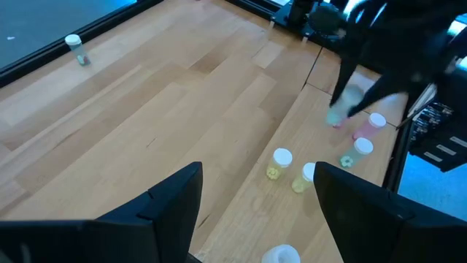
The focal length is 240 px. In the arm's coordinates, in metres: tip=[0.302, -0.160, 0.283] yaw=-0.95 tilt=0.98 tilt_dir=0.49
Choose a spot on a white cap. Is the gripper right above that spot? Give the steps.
White cap: pixel (282, 154)
Going straight down, the gripper lands at: (209, 255)
Offset right in the picture ≈ 0.090 m
Offset up in the picture ≈ 0.120 m
Picture right, in the arm's axes = (cos(yaw), sin(yaw)) = (cos(-0.95), sin(-0.95)) = (0.582, -0.813)
Picture up, in the arm's axes = (-sin(yaw), cos(yaw)) = (0.813, 0.582)
Move = offset right * picture right + offset up * picture up = 0.090 * (0.582, -0.813) + 0.120 * (0.813, 0.582) = (0.150, -0.003) m
Target = tip + move = (0.302, -0.160) + (0.150, -0.003) = (0.452, -0.163) m
Length of the move = sqrt(0.150^2 + (-0.003)^2) = 0.150 m
Lined up (within 0.02 m)? 0.150 >= 0.02, so no
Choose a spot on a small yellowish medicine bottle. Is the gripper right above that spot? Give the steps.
Small yellowish medicine bottle: pixel (302, 183)
Going straight down, the gripper lands at: (209, 255)
Offset right in the picture ≈ 0.125 m
Offset up in the picture ≈ 0.091 m
Picture right, in the arm's axes = (cos(yaw), sin(yaw)) = (cos(-0.95), sin(-0.95)) = (0.582, -0.813)
Picture up, in the arm's axes = (-sin(yaw), cos(yaw)) = (0.813, 0.582)
Move = offset right * picture right + offset up * picture up = 0.125 * (0.582, -0.813) + 0.091 * (0.813, 0.582) = (0.147, -0.049) m
Target = tip + move = (0.302, -0.160) + (0.147, -0.049) = (0.449, -0.209) m
Length of the move = sqrt(0.147^2 + (-0.049)^2) = 0.155 m
Lined up (within 0.02 m)? 0.155 >= 0.02, so no
